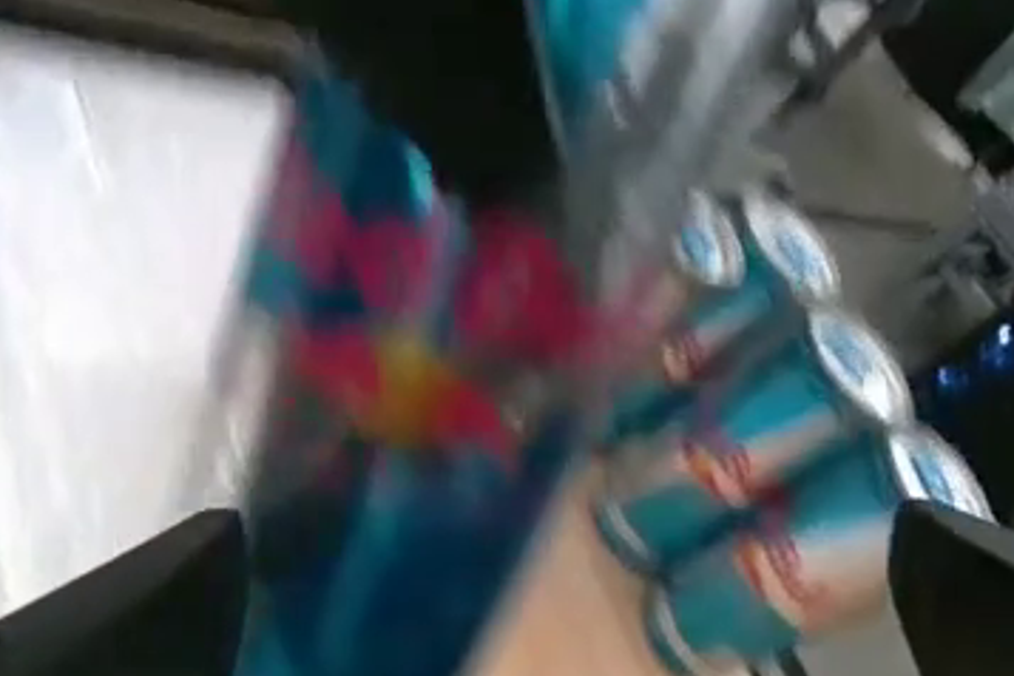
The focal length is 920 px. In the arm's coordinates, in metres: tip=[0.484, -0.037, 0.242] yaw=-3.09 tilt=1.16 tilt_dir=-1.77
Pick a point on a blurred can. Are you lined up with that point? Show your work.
Blurred can: pixel (393, 467)
Where the gripper would land if lowered straight down: (503, 616)
Error right in the picture: about -0.022 m
Error up in the picture: about 0.008 m
Picture right, in the arm's axes = (cos(yaw), sin(yaw)) = (cos(-3.09), sin(-3.09)) = (-0.999, -0.052)
Picture up, in the arm's axes = (-sin(yaw), cos(yaw)) = (0.052, -0.999)
Move = error right * picture right + error up * picture up = -0.022 * (-0.999, -0.052) + 0.008 * (0.052, -0.999) = (0.022, -0.007) m
New position = tip + move = (0.484, -0.037) + (0.022, -0.007) = (0.506, -0.044) m
Length of the move = sqrt(0.022^2 + (-0.007)^2) = 0.023 m
Lined up (within 0.02 m)? 0.023 >= 0.02, so no
